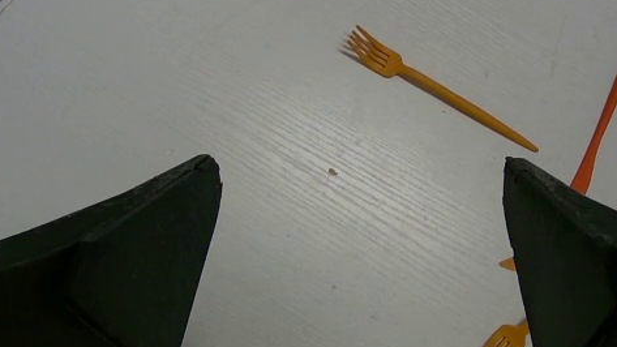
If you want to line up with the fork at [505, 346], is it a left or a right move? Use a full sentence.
The fork at [505, 346] lies to the gripper's right.
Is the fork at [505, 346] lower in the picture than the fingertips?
Yes.
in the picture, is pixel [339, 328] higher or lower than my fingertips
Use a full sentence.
Pixel [339, 328] is lower in the picture.
